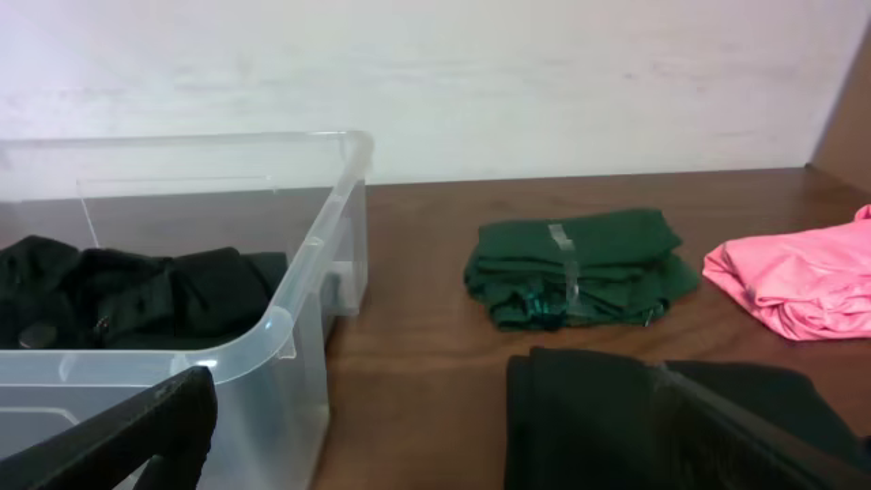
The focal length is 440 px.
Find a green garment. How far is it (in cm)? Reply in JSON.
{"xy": [633, 276], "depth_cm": 34.9}
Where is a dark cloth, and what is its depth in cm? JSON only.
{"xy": [581, 441], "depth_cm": 24.3}
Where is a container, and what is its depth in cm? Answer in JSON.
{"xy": [259, 192], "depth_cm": 40.4}
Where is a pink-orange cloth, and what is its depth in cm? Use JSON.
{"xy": [794, 276], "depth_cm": 33.8}
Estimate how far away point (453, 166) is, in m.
0.619
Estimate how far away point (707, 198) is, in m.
0.552
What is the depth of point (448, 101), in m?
0.576
